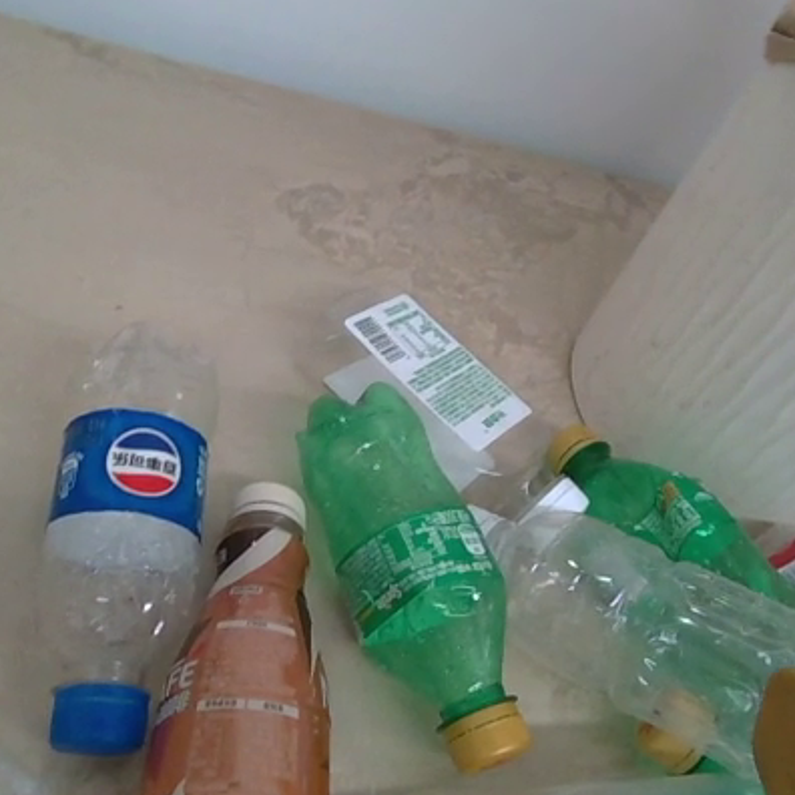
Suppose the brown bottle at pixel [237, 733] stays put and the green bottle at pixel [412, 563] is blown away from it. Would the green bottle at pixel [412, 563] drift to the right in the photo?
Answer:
yes
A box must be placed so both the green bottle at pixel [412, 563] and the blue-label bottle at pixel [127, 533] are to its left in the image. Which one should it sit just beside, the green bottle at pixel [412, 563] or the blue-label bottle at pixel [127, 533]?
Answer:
the green bottle
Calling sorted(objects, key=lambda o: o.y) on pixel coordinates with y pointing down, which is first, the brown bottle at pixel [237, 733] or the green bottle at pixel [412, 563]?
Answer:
the green bottle
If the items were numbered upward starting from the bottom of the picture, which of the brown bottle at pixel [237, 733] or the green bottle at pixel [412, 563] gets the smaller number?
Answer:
the brown bottle
